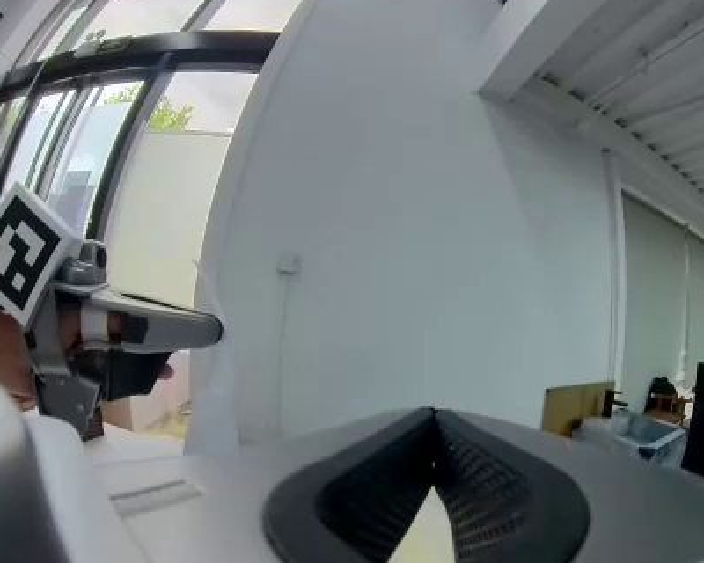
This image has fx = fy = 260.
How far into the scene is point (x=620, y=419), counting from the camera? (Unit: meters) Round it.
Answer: 0.94 m.
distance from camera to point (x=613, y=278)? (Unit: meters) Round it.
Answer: 1.18 m.
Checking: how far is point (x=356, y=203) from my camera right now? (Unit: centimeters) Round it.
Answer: 116 cm.
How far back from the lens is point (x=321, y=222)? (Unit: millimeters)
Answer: 1149 mm.
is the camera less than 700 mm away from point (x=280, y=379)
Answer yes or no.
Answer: No.
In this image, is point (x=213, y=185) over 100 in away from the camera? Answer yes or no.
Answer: No.
